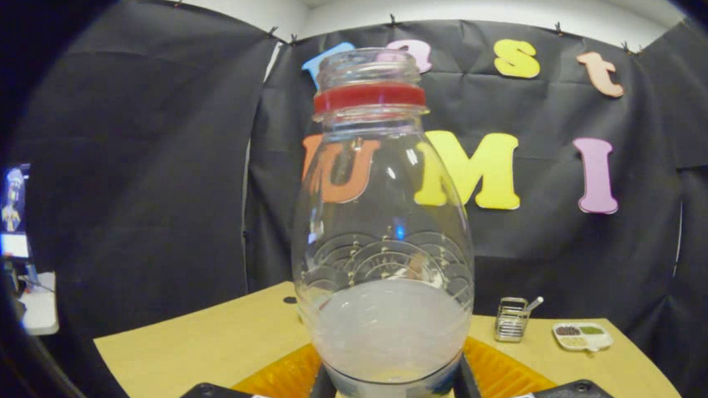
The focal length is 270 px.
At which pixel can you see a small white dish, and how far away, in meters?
(582, 334), 0.362 meters

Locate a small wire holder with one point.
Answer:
(512, 319)

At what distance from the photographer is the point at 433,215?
80mm

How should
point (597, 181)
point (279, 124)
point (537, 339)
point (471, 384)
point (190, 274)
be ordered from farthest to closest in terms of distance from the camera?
point (279, 124)
point (190, 274)
point (597, 181)
point (537, 339)
point (471, 384)

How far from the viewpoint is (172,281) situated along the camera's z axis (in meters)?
0.866

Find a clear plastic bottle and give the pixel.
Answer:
[382,255]

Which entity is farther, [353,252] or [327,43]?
[327,43]

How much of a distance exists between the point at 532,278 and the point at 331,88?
826 millimetres

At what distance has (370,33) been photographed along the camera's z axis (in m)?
1.164

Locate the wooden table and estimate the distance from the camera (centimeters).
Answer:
[205,347], 44.0 centimeters

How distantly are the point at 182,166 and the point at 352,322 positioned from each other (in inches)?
45.94

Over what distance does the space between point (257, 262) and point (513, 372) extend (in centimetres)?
118.1

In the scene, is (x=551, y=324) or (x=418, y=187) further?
(x=551, y=324)

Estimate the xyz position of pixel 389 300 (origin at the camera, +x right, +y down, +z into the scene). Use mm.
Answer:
(10, 36, 77)

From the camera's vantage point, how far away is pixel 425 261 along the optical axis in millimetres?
78

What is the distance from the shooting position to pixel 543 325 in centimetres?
46.5

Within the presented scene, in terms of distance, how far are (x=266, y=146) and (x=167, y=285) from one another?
812 mm

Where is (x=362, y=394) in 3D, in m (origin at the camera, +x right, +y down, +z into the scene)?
(0.000, 0.093, 0.085)

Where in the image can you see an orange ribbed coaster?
(510, 374)

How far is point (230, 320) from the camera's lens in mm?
587

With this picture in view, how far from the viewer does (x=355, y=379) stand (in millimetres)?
84

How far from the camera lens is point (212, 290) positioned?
0.995 metres
